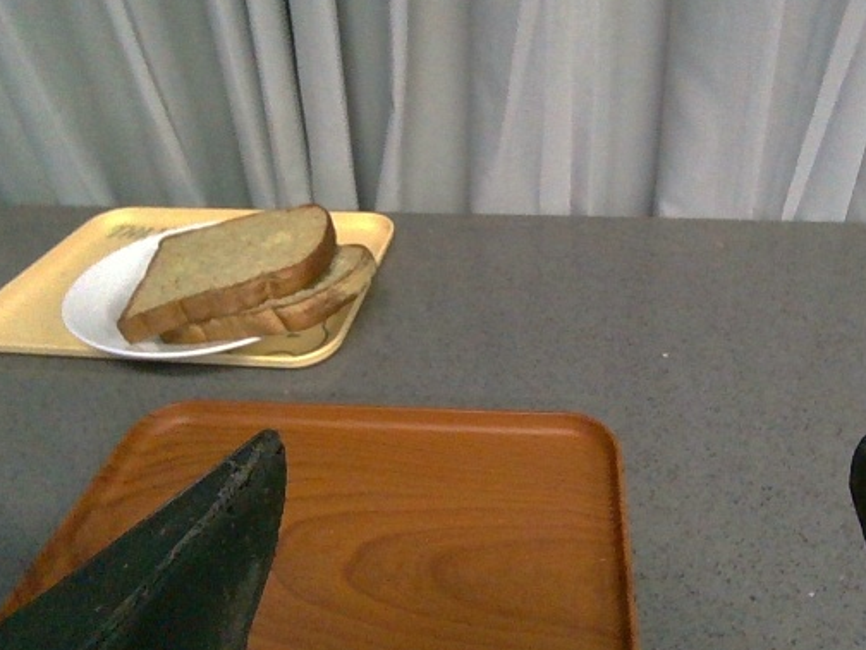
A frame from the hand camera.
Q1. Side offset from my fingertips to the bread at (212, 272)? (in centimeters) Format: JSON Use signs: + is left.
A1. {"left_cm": 22.0}

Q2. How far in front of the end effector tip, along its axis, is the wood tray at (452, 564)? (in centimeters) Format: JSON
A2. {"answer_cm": 16.3}

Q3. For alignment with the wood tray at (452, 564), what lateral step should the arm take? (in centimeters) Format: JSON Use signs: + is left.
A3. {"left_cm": 4.0}

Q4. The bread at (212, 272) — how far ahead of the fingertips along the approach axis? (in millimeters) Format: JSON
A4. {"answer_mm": 347}

